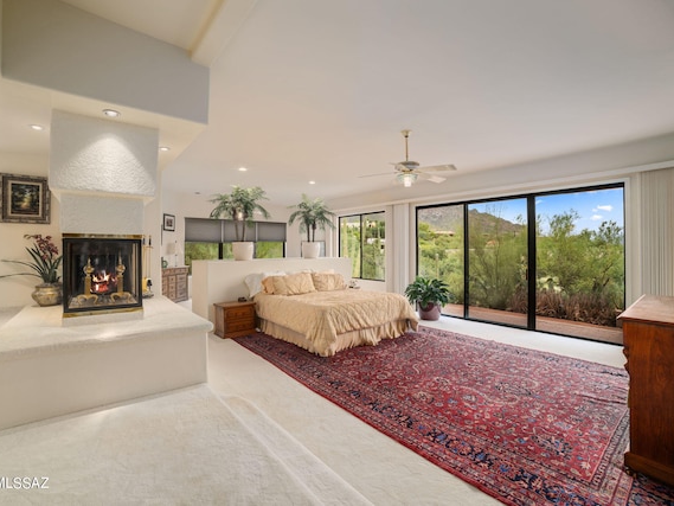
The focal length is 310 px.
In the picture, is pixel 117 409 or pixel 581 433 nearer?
pixel 117 409

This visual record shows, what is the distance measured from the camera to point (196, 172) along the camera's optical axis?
5.51 metres

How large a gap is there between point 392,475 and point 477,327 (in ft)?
13.4

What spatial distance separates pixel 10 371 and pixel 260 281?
3.59 meters

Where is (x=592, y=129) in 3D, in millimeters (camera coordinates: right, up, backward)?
(2940, 1421, -3671)

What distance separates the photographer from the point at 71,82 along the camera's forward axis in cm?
185

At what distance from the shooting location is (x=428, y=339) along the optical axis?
456cm

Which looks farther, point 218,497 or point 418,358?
point 418,358

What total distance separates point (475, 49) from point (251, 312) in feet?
14.2

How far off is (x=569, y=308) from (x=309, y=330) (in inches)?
162

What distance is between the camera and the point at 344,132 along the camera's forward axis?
3.66m

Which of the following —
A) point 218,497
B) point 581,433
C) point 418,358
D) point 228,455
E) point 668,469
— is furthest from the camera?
point 418,358

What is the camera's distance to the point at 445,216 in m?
6.31

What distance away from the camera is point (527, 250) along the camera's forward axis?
524 centimetres

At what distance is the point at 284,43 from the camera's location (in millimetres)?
2055

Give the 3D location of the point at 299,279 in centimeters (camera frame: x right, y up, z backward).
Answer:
(-66, -44, -516)

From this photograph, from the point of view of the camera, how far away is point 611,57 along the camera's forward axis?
7.62 feet

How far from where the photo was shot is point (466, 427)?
2337mm

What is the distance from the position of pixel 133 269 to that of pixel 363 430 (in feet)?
7.17

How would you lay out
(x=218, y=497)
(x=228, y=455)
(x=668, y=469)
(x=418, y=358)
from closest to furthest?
(x=218, y=497)
(x=228, y=455)
(x=668, y=469)
(x=418, y=358)

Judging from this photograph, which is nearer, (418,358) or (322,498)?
(322,498)

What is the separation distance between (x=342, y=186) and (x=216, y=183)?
276 cm

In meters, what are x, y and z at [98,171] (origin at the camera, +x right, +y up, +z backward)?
(-1.74, 0.60, -2.16)
